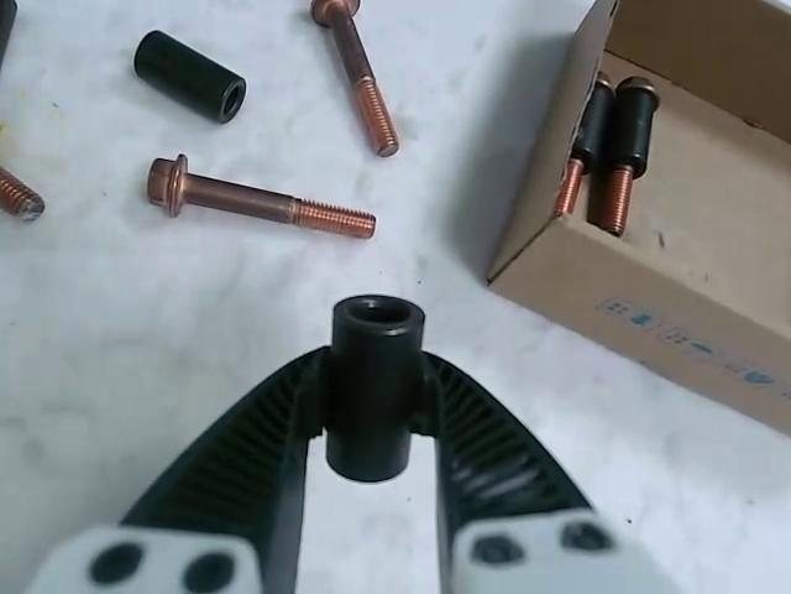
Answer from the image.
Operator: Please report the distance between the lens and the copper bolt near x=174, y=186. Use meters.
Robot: 0.170 meters.
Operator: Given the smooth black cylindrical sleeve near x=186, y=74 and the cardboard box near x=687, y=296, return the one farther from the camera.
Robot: The smooth black cylindrical sleeve.
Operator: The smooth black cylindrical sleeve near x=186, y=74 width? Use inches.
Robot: 0.7 inches.
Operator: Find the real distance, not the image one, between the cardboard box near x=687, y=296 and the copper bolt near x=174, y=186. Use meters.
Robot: 0.154 meters.
